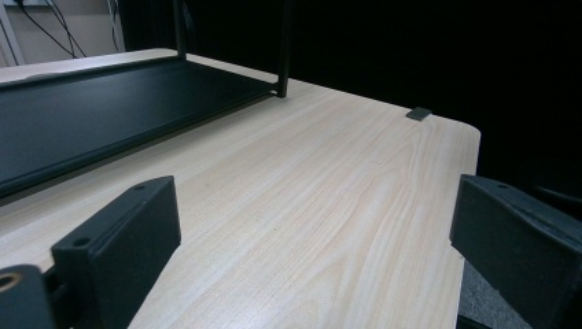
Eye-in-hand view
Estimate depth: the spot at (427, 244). The camera is separated from the spot at (427, 244) by 0.182 meters.
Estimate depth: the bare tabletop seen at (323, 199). The camera is separated from the bare tabletop seen at (323, 199) by 0.212 meters.
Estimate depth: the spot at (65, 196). The camera is separated from the spot at (65, 196) by 0.196 meters.
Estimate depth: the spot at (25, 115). The camera is separated from the spot at (25, 115) by 0.271 meters.
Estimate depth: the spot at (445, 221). The camera is separated from the spot at (445, 221) by 0.201 meters.
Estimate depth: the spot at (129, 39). The camera is separated from the spot at (129, 39) by 1.220 meters.
